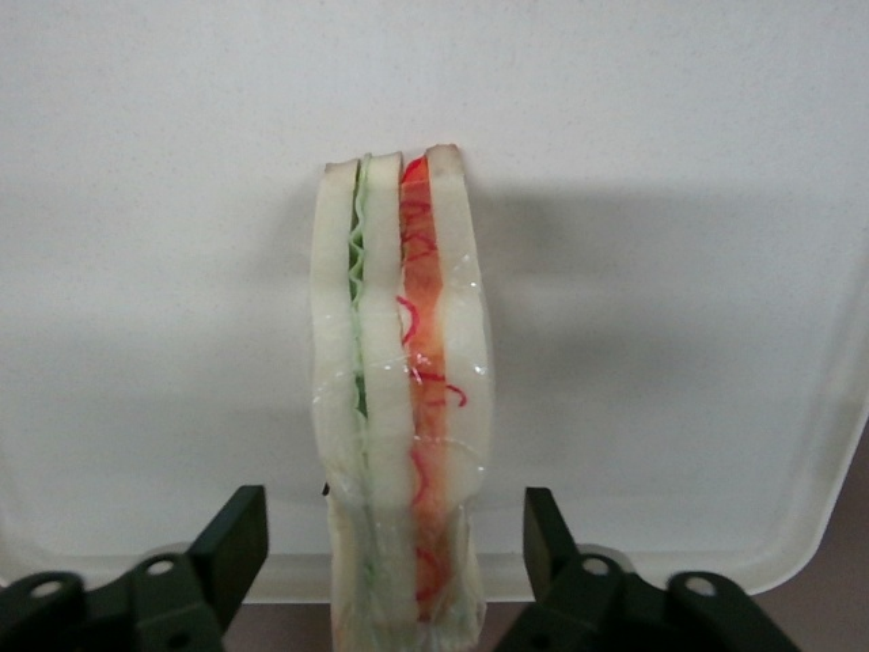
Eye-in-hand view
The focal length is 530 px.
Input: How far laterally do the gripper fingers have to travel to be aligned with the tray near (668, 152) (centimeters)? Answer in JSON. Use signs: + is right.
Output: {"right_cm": 9.2}
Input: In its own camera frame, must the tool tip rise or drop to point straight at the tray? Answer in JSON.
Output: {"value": "up"}
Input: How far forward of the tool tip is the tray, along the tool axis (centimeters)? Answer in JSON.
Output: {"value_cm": 3.7}
